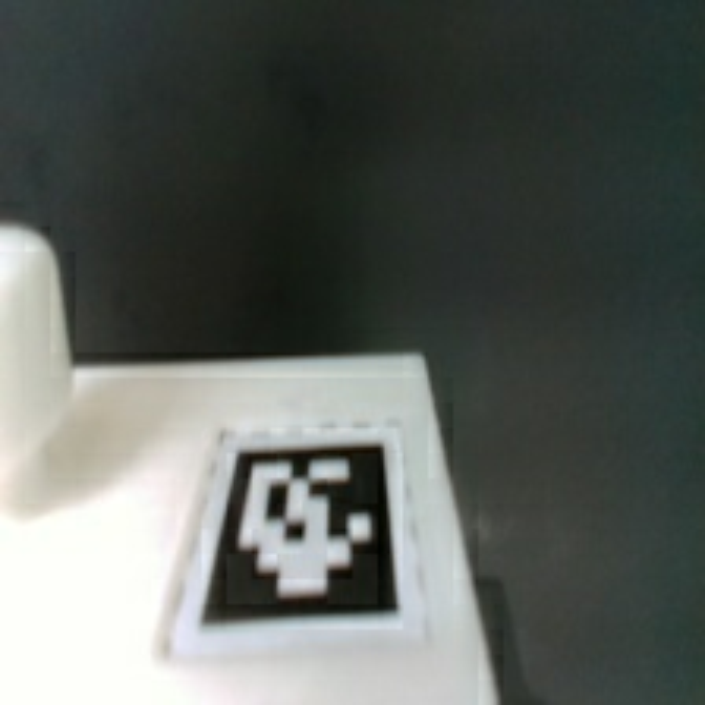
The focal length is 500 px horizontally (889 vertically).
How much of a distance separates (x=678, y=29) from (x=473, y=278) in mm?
60

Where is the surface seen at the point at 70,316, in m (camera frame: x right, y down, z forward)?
(-0.075, -0.005, 0.131)

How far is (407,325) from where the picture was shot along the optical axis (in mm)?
136

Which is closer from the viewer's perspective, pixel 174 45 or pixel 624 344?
pixel 174 45

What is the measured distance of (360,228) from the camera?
0.426 ft

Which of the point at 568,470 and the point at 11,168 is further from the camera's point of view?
the point at 568,470

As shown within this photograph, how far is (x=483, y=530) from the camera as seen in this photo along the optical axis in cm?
15.1

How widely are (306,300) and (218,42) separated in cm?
4.2

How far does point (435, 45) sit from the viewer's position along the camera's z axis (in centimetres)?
12.1

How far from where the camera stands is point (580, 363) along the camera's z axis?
14.1 cm

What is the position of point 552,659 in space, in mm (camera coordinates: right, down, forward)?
(63, 57, 162)

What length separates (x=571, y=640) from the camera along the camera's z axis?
0.528 feet

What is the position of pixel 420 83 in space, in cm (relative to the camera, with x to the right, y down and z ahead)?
(1.5, -3.7, 12.3)

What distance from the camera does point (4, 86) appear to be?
0.118 metres

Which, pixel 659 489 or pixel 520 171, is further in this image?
pixel 659 489

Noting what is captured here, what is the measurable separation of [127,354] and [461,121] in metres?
0.094

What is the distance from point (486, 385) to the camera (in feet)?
0.463

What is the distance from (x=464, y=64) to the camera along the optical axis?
12.2 centimetres

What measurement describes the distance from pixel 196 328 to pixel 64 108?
0.042 m

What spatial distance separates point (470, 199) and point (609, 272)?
41 mm
